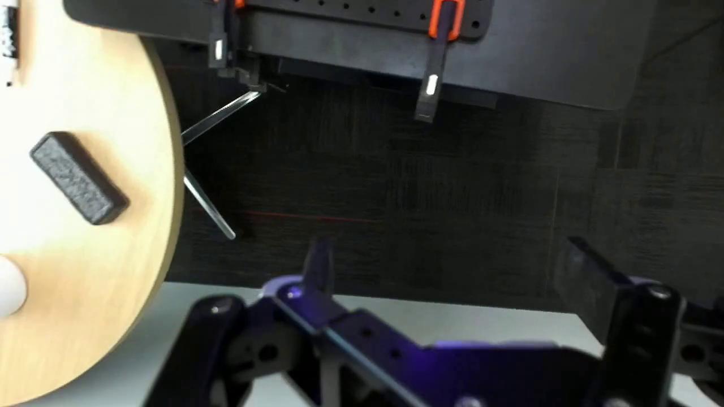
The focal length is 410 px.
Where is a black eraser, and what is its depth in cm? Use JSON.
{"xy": [61, 157], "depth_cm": 52.4}
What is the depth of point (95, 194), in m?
0.529
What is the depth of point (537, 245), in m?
1.355
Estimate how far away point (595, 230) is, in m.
1.334
